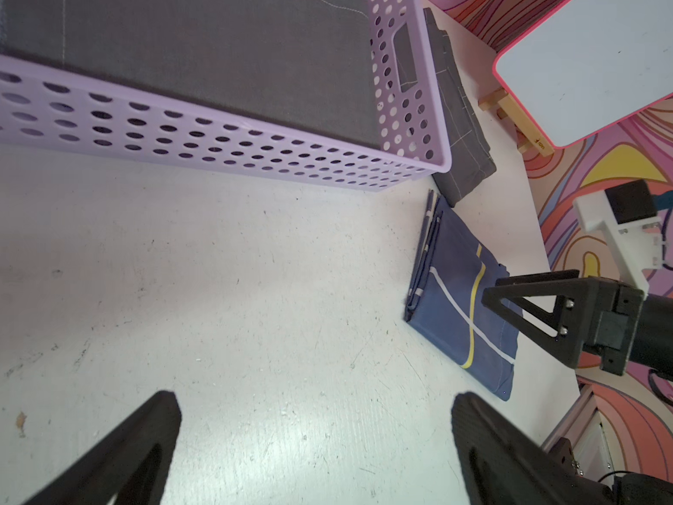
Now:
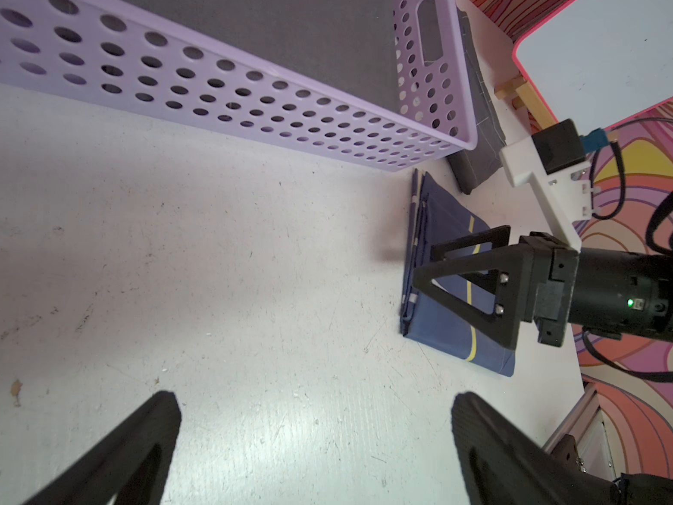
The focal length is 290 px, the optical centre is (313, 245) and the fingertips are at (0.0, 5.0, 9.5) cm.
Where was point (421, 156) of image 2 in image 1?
[399, 178]
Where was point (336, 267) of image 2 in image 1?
[321, 287]
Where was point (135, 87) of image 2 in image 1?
[124, 140]
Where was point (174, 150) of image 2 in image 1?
[163, 190]
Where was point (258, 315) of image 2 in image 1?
[246, 339]
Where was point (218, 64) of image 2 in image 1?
[197, 120]
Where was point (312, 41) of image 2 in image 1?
[292, 76]
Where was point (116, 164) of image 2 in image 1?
[108, 208]
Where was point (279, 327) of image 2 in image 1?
[266, 349]
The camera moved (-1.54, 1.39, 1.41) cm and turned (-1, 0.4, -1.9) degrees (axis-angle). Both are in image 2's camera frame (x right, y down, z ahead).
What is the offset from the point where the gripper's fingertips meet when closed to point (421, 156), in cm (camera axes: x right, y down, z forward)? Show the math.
Same point in image 1: (399, 178)
Lens distortion: small
Corrected for the turn = (399, 178) rotated by (1, -0.4, 1.9) degrees = (399, 176)
Shift in x = 399 - 421 = -22 px
Pixels from centre = 399 - 313 = 86 px
Depth = (focal length * move right - pixels from centre * move ahead) / shift = (290 * (-1.54) - 86 * 1.41) / (-22) = (-446.6 - 121.26) / (-22) = -567.86 / (-22) = 25.8 cm
Right of the camera ≈ 9.6 cm
Down from the camera ≈ -7.4 cm
From the fingertips = (right, down, depth) - fingertips = (9.6, -7.4, 25.8) - (0.0, 5.0, 9.5) = (9.6, -12.4, 16.3) cm
Between the fingers? no
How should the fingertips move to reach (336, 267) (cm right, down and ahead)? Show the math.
Same point in image 1: (321, 287)
Lens distortion: small
Corrected for the turn = (321, 287) rotated by (1, -0.4, 1.9) degrees = (318, 282)
Shift in x = 318 - 336 = -18 px
Pixels from centre = 318 - 313 = 5 px
Depth = (focal length * move right - pixels from centre * move ahead) / shift = (290 * (-1.54) - 5 * 1.41) / (-18) = (-446.6 - 7.05) / (-18) = -453.65 / (-18) = 25.2 cm
Right of the camera ≈ 2.1 cm
Down from the camera ≈ 1.8 cm
From the fingertips = (right, down, depth) - fingertips = (2.1, 1.8, 25.2) - (0.0, 5.0, 9.5) = (2.1, -3.2, 15.7) cm
Between the fingers? no
